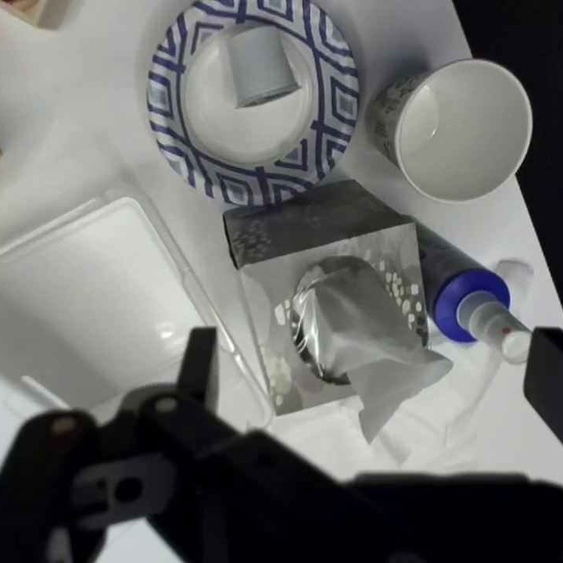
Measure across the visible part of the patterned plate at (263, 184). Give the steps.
Real span ≈ 14.7 cm
Edges: (148, 102), (358, 102)
Span in pixels = 358 − 148 = 210 px
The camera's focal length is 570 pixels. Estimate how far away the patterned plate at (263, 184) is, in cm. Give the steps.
Distance = focal length × real span / span in pixels = 570 × 14.7 / 210 = 39.9 cm
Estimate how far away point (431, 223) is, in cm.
49.2
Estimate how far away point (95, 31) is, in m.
0.40
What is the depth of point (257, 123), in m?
0.44
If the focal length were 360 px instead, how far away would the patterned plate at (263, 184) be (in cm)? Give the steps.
Distance = focal length × real span / span in pixels = 360 × 14.7 / 210 = 25.2 cm
